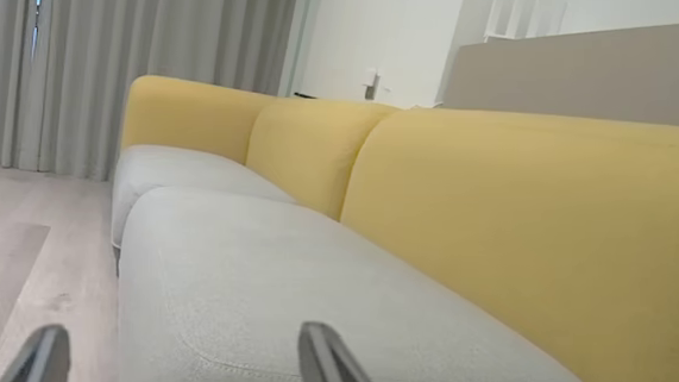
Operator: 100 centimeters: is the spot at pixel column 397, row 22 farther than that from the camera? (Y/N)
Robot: Y
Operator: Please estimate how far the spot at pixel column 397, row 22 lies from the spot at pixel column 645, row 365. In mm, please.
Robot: 1826
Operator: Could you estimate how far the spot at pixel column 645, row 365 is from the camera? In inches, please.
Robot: 32.1
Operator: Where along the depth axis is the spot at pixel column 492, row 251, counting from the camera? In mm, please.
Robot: 1124
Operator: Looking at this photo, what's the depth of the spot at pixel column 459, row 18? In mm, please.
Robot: 2045
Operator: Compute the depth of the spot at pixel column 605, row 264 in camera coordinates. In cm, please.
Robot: 91.1
